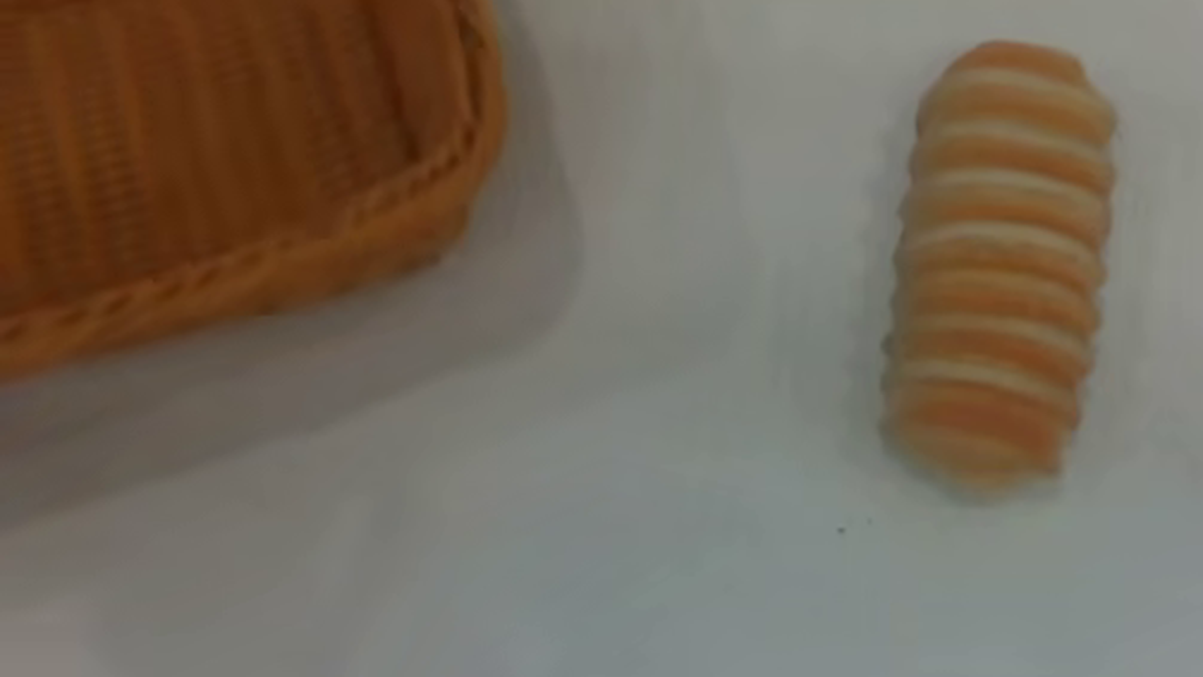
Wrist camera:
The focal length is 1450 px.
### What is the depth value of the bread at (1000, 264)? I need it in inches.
approx. 16.9 in

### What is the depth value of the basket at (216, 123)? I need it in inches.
approx. 19.6 in

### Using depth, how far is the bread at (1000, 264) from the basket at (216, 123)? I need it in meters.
approx. 0.271 m

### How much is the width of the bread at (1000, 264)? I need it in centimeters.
approx. 6.3 cm

